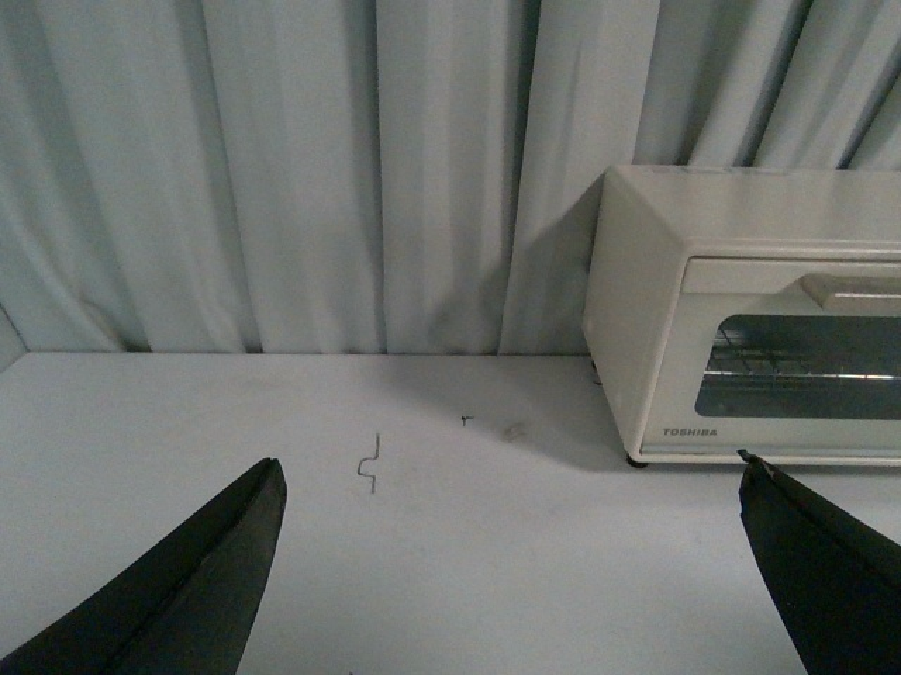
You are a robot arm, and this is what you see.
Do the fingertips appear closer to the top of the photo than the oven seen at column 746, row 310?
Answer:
No.
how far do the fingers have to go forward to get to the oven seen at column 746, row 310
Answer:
Something like 0.246 m.
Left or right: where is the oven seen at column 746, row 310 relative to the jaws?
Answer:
Hmm, right.
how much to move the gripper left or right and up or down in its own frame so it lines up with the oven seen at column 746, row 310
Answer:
You'd move 0.183 m to the right and 0.091 m down.
